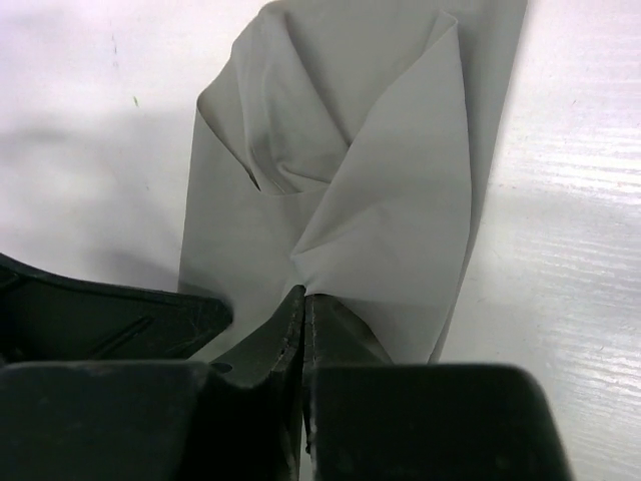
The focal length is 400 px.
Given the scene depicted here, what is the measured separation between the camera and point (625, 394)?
5.34 inches

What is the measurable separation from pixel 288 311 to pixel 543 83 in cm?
11.5

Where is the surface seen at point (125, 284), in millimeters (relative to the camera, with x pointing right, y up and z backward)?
(-108, -22, -217)

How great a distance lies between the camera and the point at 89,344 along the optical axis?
15.1cm

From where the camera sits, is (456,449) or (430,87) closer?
(456,449)

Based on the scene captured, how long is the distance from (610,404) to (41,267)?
29.7 centimetres

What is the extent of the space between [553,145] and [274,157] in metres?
0.105

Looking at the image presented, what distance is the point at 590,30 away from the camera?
12.8cm

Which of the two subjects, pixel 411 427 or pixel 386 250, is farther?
pixel 386 250

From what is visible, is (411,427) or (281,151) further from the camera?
(281,151)

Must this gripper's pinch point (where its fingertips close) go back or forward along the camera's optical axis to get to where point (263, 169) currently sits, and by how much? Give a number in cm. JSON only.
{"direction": "forward", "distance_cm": 2.1}

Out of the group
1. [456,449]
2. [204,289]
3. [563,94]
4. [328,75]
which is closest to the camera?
[456,449]

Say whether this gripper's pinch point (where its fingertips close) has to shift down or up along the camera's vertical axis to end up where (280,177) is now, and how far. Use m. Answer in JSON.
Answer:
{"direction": "up", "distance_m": 0.047}

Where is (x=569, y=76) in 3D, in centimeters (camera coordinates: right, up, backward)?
(8.3, 5.6, -13.1)

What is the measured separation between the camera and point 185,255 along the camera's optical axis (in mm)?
198

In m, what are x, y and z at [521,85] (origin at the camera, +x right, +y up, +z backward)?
(0.069, 0.055, -0.136)

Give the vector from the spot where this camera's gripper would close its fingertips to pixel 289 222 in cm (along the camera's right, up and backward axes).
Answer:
(-0.9, 2.8, -2.0)

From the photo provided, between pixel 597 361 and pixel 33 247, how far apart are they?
0.976ft

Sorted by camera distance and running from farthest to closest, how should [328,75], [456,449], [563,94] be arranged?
[328,75]
[563,94]
[456,449]

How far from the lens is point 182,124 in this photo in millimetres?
191

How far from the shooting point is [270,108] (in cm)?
16.2

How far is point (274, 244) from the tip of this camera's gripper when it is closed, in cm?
3.5

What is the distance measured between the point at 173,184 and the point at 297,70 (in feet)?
0.282

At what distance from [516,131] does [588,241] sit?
0.148 ft

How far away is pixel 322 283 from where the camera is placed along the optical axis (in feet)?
0.517

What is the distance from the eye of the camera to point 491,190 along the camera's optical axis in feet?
0.473

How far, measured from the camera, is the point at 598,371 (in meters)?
0.138
